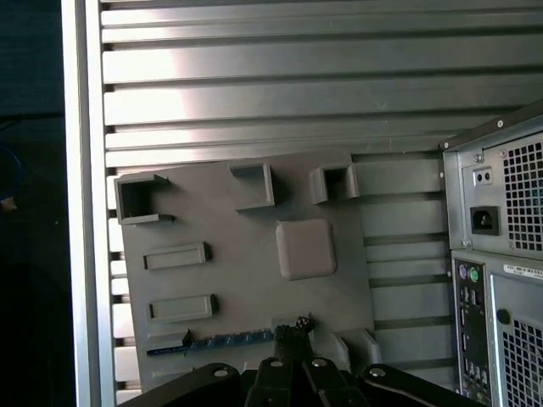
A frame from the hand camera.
**How far is pixel (153, 192) from where the picture was taken?**
30.5 centimeters

**Can you tell how far pixel (457, 304) is from the camera?**
30.1 centimeters

**Can you tell how far pixel (293, 191) is from the camera?**
30.8 centimeters

**Guess how far pixel (348, 108) is from the lens.**
31.9 centimeters

**Measure how far pixel (457, 304) and pixel (153, 192) are from each other.**
29.3 centimeters

**What depth would a depth sensor at the camera report for pixel (191, 201)?**
30.5 centimeters

